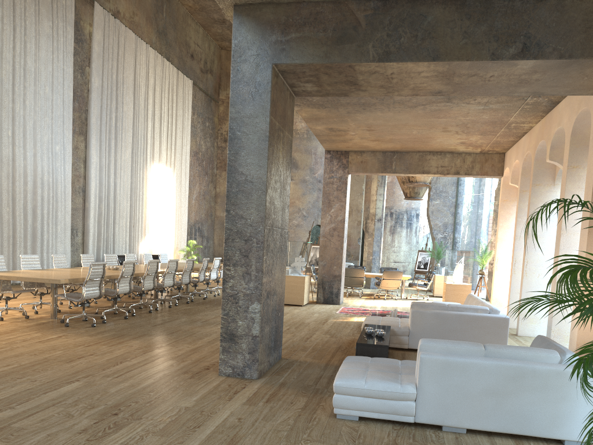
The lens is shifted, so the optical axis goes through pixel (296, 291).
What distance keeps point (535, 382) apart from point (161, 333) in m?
5.48

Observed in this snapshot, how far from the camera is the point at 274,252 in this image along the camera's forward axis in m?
5.79

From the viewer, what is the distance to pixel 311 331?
8.69 metres

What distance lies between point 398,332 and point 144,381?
3.78m

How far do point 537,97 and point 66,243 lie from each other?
43.0ft

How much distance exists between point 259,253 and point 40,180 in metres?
11.3

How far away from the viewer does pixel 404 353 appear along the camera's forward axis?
723 centimetres

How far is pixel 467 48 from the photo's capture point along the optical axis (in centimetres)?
478

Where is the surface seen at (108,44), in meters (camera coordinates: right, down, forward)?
(-6.15, -8.05, 16.59)

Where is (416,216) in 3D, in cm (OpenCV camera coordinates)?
(602, -377, 2563)

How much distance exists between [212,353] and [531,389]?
12.9 feet

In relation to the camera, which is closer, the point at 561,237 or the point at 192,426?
the point at 192,426

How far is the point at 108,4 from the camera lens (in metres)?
16.8

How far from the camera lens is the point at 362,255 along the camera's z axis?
26.8 metres

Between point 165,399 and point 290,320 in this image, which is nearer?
point 165,399

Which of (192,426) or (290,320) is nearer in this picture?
(192,426)

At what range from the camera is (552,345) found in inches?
173

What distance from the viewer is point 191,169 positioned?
79.7 ft

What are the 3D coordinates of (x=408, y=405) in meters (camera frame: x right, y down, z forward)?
(0.92, 0.94, 4.19)

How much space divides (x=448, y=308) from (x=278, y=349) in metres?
2.67

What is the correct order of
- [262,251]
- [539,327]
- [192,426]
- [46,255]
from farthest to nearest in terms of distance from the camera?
[46,255] → [539,327] → [262,251] → [192,426]

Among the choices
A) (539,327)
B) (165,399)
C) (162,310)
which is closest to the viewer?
(165,399)

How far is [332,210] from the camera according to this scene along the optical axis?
12816 millimetres
